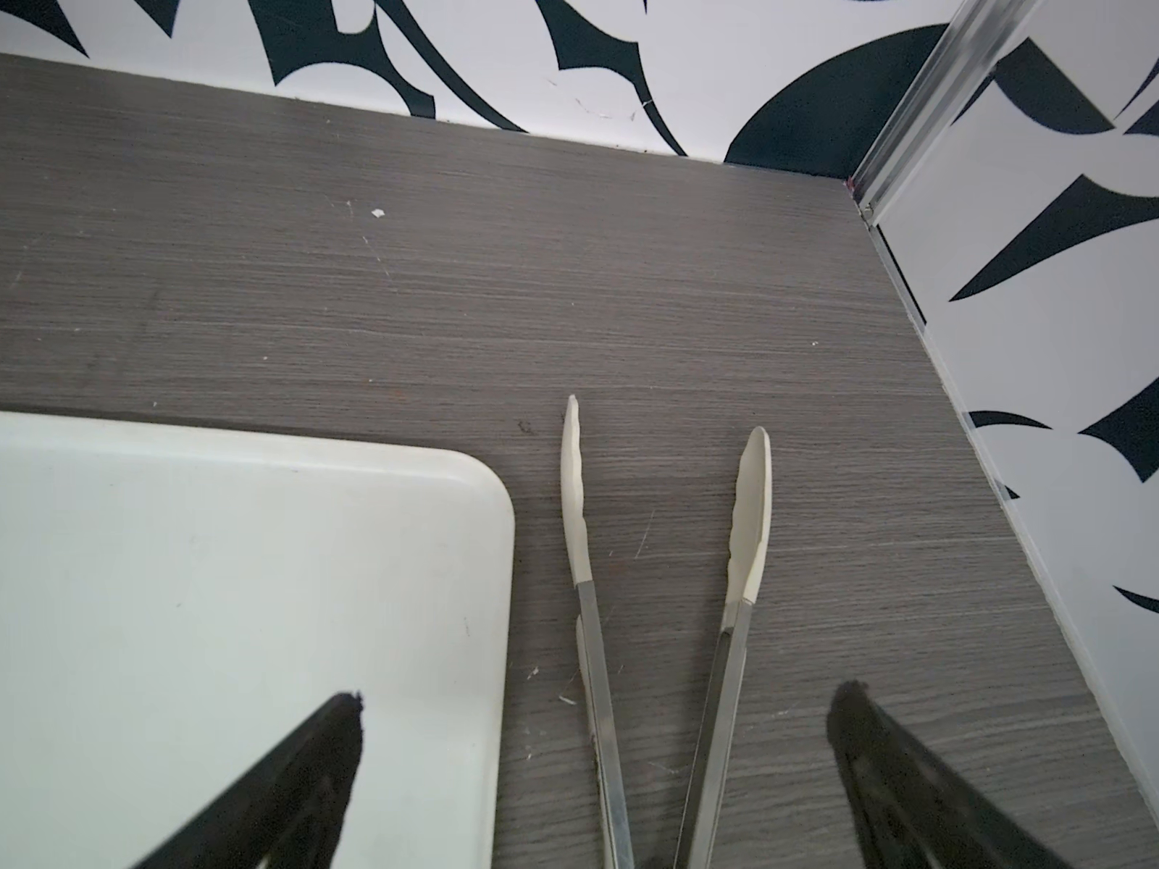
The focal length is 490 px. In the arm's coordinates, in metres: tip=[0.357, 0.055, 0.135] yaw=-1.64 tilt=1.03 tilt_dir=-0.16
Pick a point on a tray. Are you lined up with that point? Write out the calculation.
Tray: pixel (162, 563)
Where the gripper would land if lowered vertically: (554, 742)
Error right in the picture ≈ -0.164 m
Error up in the picture ≈ 0.060 m
Picture right, in the arm's axes = (cos(yaw), sin(yaw)) = (cos(-1.64), sin(-1.64)) = (-0.069, -0.998)
Picture up, in the arm's axes = (-sin(yaw), cos(yaw)) = (0.998, -0.069)
Move = error right × picture right + error up × picture up = -0.164 × (-0.069, -0.998) + 0.060 × (0.998, -0.069) = (0.071, 0.160) m
New position = tip + move = (0.357, 0.055) + (0.071, 0.160) = (0.428, 0.215) m
Distance to move = √(0.071² + 0.160²) = 0.175 m
Lined up (within 0.02 m)? 0.175 ≥ 0.02, so no
